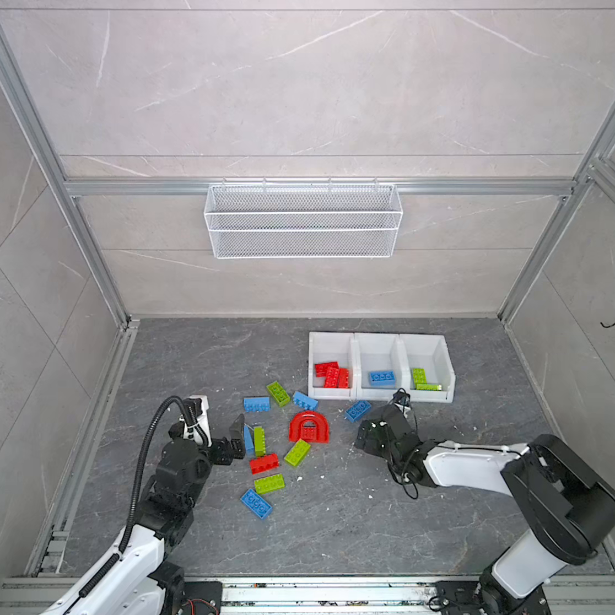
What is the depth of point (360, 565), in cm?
80.0
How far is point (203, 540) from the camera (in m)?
0.827
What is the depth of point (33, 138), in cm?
83.5
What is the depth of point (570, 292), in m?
1.006
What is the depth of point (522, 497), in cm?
48.7
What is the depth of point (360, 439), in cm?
88.0
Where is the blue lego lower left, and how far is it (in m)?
(260, 507), 0.849 m
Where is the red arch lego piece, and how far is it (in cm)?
(312, 426), 98.0 cm
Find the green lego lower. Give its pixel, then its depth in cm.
(267, 484), 89.1 cm
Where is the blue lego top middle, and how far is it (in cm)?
(300, 399), 101.0 cm
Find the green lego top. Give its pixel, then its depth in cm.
(279, 394), 103.6 cm
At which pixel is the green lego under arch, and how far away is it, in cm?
(301, 449), 93.7 cm
